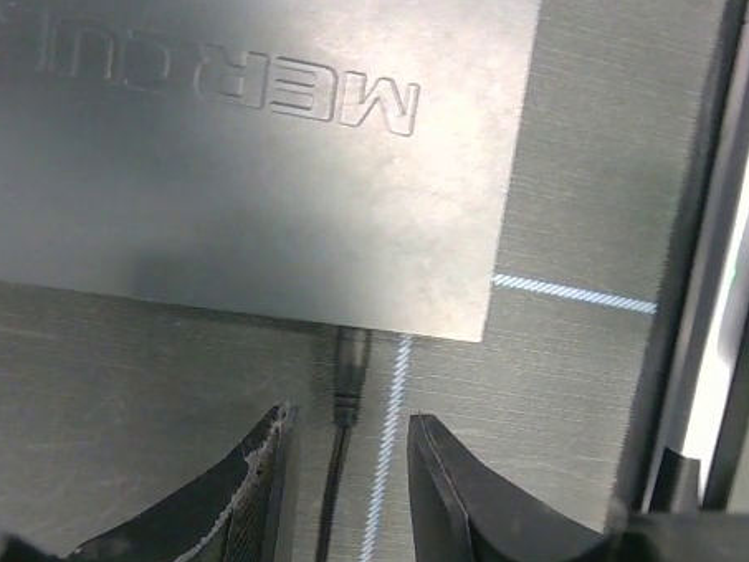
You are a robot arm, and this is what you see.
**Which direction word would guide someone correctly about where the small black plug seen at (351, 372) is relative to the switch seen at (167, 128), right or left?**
right

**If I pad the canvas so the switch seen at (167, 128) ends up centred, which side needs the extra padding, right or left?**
left

